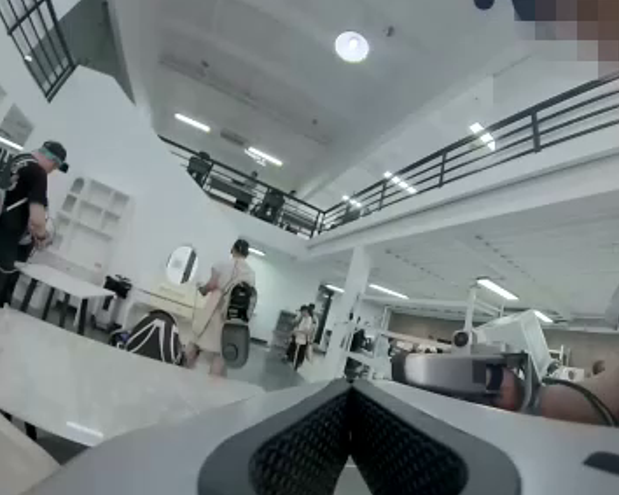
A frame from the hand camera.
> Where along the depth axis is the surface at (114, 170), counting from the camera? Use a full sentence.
The picture puts the surface at (114, 170) at a depth of 3.52 metres.
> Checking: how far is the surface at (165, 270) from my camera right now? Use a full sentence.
From the lens, the surface at (165, 270) is about 3.95 metres away.
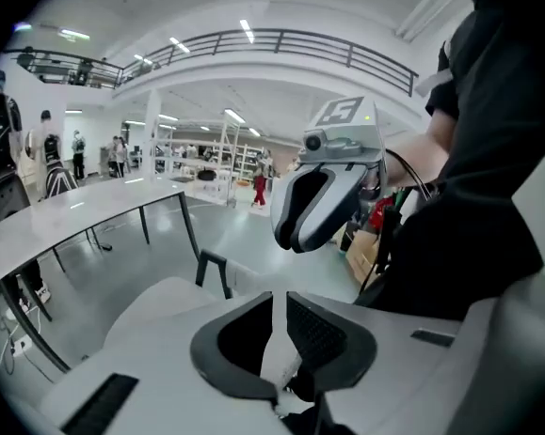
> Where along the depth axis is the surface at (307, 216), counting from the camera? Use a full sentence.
The picture puts the surface at (307, 216) at a depth of 0.11 metres.
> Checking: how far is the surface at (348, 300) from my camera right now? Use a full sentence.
From the lens, the surface at (348, 300) is about 1.19 metres away.
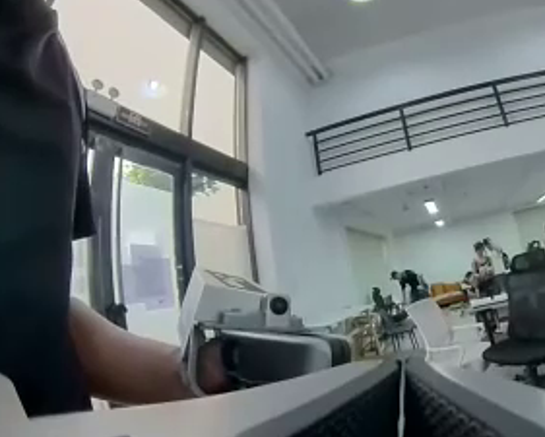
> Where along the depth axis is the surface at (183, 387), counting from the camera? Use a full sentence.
The picture puts the surface at (183, 387) at a depth of 0.27 metres.
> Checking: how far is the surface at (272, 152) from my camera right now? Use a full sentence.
From the lens, the surface at (272, 152) is about 3.95 metres away.
